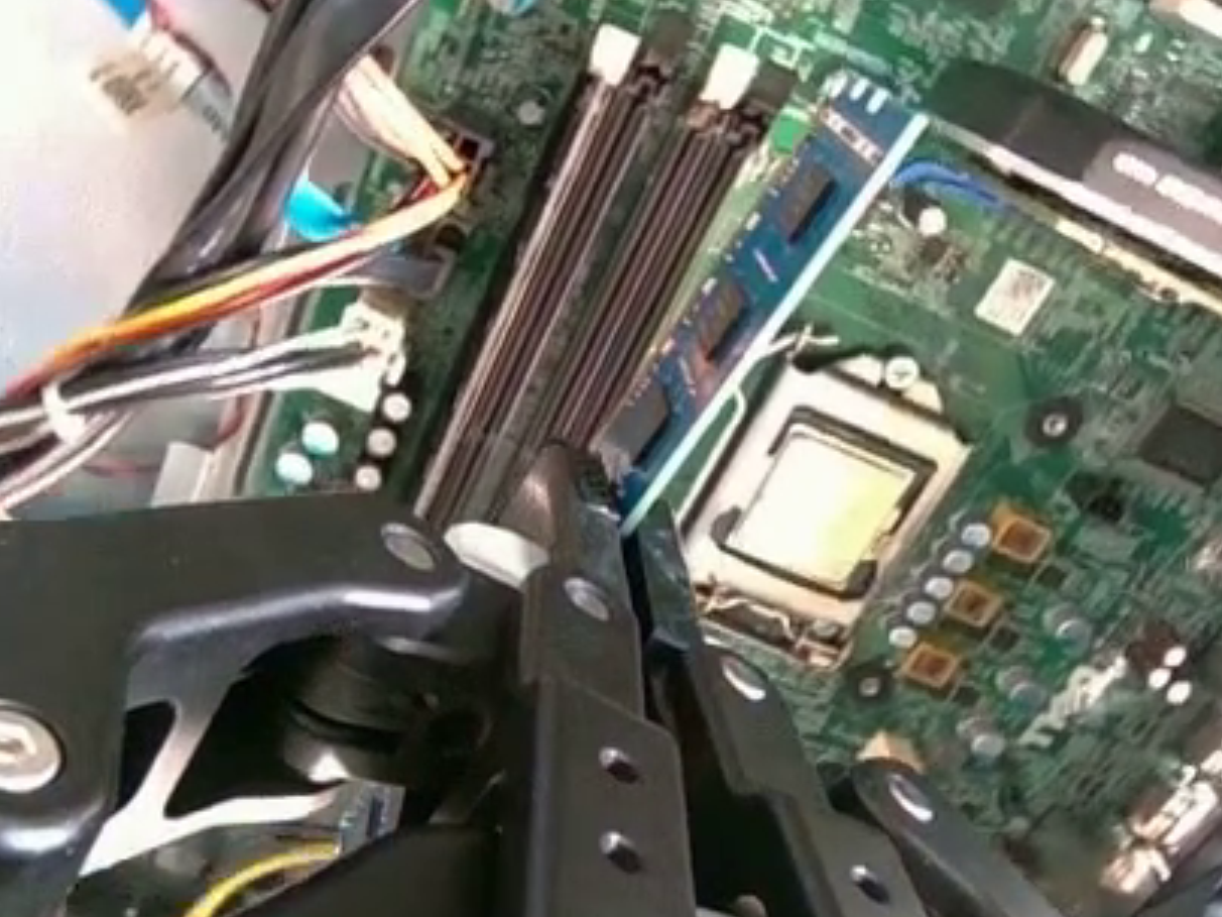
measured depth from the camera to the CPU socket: 26.2 cm
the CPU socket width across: 4.7 cm
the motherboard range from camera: 24.2 cm
